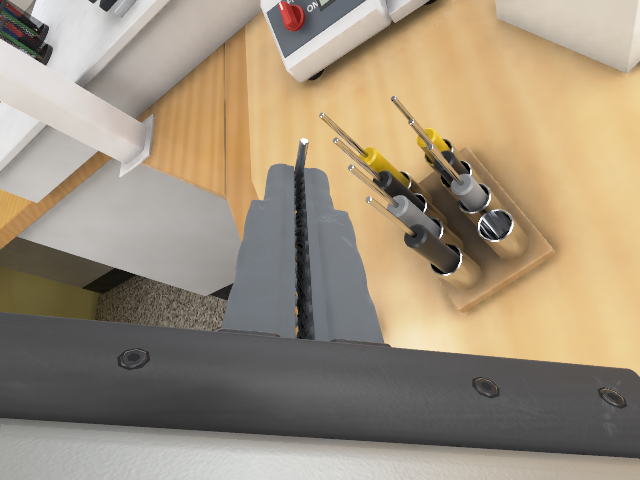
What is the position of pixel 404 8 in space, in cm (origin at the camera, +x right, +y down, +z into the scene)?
(9.1, -24.9, 47.8)

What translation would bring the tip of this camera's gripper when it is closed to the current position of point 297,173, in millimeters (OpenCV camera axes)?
(2, -6, -13)

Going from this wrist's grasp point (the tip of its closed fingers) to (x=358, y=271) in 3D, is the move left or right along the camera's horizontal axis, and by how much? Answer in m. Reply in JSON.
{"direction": "right", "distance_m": 0.022}

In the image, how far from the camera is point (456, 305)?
33.8cm

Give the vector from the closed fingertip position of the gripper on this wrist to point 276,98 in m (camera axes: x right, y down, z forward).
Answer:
(-0.047, -0.169, 0.396)

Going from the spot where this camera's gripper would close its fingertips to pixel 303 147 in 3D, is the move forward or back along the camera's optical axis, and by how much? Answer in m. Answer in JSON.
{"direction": "back", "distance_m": 0.023}

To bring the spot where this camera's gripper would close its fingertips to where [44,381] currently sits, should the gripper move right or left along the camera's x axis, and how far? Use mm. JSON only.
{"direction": "left", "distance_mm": 28}

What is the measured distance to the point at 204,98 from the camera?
0.731 m

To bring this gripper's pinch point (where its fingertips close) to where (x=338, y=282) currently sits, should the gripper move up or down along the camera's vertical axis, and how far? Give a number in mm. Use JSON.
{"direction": "down", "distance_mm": 34}

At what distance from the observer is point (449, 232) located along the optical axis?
0.331 metres

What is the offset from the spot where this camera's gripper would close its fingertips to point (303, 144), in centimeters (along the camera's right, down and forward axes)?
(0.5, -1.6, -2.4)

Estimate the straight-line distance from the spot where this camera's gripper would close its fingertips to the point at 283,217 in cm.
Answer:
6.0

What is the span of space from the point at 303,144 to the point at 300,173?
0.015 metres

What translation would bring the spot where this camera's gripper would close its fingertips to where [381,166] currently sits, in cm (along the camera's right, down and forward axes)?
(5.7, -3.1, 12.2)

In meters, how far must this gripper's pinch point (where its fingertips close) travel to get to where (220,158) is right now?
0.460

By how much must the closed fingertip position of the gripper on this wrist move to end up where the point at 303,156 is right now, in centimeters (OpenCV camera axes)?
(0.5, -1.2, -2.0)

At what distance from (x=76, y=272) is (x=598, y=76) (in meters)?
2.519

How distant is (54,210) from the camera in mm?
1207

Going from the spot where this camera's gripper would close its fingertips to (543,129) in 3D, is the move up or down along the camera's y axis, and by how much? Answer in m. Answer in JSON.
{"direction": "up", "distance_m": 0.066}
